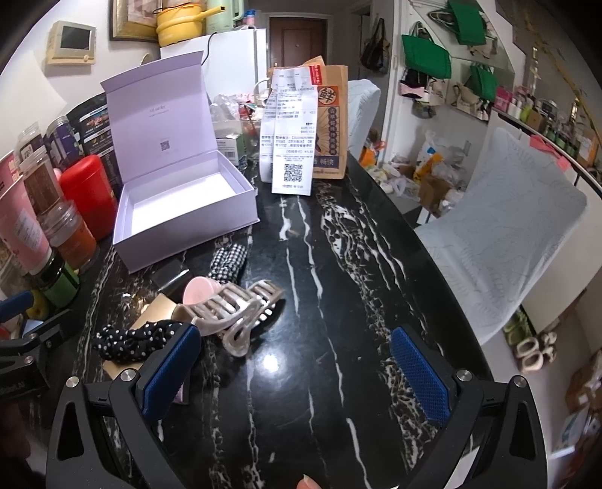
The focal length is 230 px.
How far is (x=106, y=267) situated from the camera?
0.292 m

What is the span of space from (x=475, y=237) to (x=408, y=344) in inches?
30.43

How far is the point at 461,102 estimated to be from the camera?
142.9 cm

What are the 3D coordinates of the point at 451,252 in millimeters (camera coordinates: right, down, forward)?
(535, -15, 670)

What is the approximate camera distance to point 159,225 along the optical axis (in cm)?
27.1

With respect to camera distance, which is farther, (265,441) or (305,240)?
(305,240)

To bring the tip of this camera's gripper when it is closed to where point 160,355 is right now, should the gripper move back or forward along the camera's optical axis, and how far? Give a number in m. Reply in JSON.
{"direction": "back", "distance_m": 0.052}

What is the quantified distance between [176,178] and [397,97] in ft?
6.321

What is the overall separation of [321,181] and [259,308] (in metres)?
0.327

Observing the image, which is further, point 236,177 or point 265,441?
point 236,177

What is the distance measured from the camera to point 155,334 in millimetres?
144

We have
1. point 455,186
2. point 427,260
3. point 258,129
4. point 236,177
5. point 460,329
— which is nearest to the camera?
point 460,329

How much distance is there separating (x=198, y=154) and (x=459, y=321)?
555 mm

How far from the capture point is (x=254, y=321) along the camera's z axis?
0.747 feet

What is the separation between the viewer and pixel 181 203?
0.401 m

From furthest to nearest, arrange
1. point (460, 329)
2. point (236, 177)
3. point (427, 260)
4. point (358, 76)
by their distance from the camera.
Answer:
point (358, 76) > point (236, 177) > point (427, 260) > point (460, 329)

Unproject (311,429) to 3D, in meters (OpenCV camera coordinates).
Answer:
(0.014, 0.154, 0.164)

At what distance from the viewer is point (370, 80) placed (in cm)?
181.3

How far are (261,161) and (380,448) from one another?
1.513 feet

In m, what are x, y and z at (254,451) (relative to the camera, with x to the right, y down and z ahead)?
(-0.037, 0.171, 0.148)

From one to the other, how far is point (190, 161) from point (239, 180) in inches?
6.51

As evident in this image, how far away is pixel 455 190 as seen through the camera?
1.328 metres

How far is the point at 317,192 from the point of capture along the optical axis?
0.426 metres

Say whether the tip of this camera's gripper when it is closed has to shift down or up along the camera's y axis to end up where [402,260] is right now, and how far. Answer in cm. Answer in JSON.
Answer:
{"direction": "up", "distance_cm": 3.1}

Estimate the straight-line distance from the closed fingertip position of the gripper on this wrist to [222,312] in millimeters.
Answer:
86

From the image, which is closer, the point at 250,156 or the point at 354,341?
the point at 354,341

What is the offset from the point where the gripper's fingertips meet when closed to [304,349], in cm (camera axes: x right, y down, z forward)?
(0.7, 5.7, 9.2)
